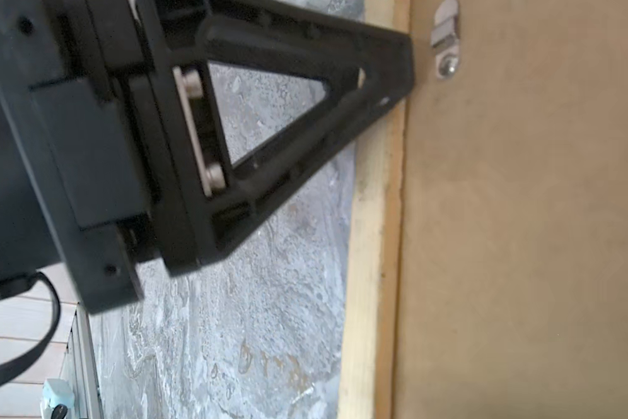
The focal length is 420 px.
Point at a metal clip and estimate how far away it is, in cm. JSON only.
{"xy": [443, 41], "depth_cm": 12.7}
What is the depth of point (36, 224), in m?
0.110
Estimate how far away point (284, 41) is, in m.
0.109
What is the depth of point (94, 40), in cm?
9.3
